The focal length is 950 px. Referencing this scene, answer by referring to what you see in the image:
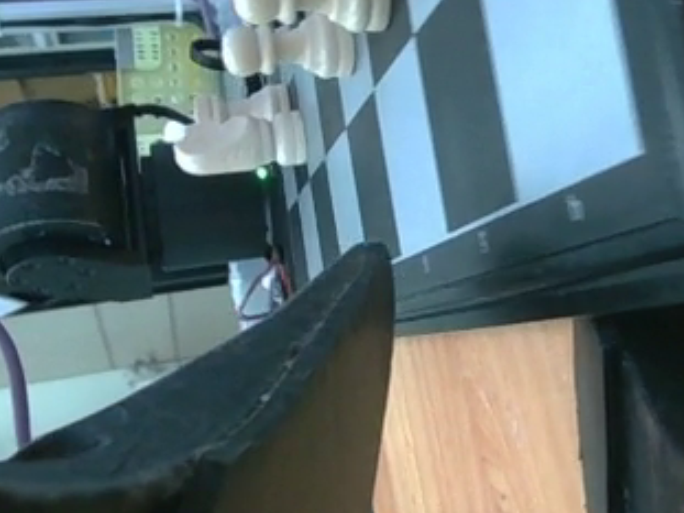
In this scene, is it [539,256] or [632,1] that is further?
[539,256]

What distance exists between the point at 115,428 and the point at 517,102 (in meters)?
0.061

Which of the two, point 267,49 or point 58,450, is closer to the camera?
point 58,450

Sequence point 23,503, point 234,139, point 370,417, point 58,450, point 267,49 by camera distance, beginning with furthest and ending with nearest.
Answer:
point 234,139
point 267,49
point 370,417
point 58,450
point 23,503

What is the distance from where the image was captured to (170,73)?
2.434ft

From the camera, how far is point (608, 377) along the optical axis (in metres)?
0.101

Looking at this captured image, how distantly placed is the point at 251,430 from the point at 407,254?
10.3 cm

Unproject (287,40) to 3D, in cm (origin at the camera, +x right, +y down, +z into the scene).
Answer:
(-1.2, -4.8, 21.1)

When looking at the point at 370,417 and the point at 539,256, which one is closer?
the point at 539,256

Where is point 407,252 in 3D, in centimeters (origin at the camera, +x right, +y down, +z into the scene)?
(1.3, -0.1, 18.4)

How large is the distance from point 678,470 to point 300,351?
53mm

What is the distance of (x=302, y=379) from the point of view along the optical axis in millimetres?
98

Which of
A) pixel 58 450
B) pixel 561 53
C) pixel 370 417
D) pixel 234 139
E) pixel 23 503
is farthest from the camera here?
pixel 234 139

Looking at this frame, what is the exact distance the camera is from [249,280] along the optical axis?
19.67 inches

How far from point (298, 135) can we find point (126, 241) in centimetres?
17.5

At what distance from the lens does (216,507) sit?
0.073 meters

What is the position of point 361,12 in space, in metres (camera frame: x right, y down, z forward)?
(0.004, -0.045, 0.172)

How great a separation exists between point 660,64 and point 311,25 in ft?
0.443

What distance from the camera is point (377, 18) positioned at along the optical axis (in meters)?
0.173

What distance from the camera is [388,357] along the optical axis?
154mm

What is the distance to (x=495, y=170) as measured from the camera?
0.419ft

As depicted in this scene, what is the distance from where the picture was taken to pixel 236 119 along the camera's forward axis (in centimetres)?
29.9

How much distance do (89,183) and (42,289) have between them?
0.055 m
